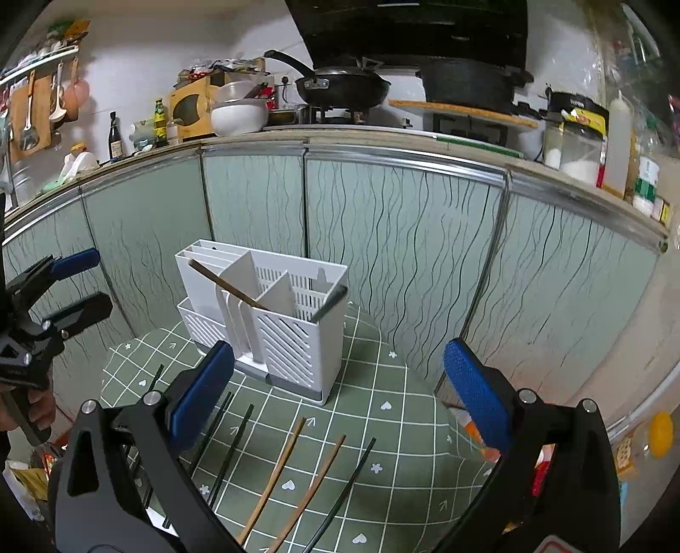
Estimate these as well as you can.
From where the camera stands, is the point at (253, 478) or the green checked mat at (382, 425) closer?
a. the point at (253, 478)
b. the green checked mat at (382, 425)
a.
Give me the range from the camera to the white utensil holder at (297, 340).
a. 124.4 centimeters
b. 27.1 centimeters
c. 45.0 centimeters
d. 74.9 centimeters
b.
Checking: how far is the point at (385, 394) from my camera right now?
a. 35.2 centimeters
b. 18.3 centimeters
a.
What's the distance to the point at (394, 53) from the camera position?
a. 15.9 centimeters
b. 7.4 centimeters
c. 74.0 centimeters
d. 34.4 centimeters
c.
